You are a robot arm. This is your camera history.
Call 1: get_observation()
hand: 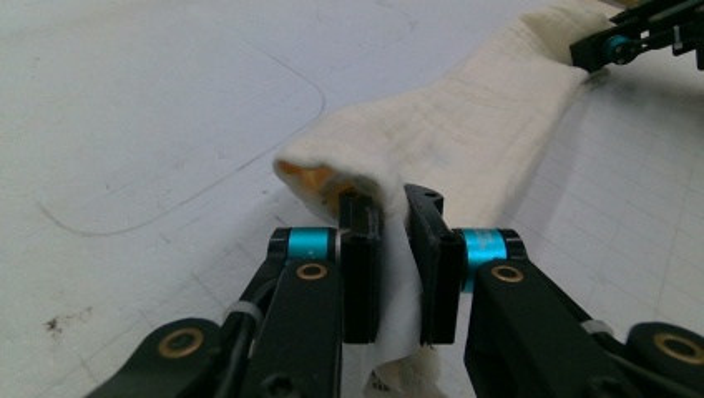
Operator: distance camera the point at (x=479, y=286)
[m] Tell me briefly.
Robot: 0.071 metres from the camera.
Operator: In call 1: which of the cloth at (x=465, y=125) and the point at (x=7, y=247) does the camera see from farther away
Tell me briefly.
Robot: The cloth at (x=465, y=125) lies farther out.
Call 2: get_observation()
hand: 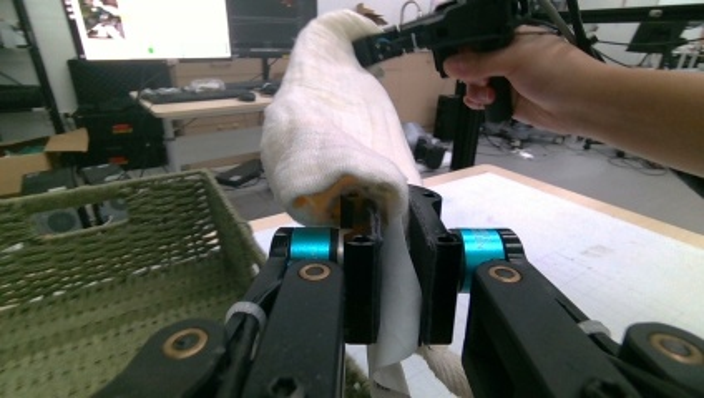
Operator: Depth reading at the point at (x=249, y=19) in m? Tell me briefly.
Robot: Approximately 1.739 metres.
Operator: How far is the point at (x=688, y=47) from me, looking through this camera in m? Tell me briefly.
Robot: 3.409 metres or so.
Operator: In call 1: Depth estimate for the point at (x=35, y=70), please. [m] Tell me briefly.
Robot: Approximately 0.196 metres.
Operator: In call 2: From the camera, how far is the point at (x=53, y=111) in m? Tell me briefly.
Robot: Looks like 2.408 metres.
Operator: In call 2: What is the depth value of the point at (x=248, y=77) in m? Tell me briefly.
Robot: Depth: 2.532 metres.
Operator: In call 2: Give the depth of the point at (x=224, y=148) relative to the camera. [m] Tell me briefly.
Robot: The camera is 1.992 metres from the point at (x=224, y=148).
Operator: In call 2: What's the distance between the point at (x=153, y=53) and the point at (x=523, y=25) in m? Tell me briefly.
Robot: Around 1.715 metres, point to point.
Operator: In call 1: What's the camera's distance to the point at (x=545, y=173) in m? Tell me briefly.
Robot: It's 0.197 metres away.
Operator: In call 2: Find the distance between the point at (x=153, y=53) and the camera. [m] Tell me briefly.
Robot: It's roughly 1.570 metres from the lens.
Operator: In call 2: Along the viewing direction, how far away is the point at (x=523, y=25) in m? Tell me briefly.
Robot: Around 0.274 metres.
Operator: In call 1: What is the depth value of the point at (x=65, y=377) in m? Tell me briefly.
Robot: It's about 0.109 metres away.
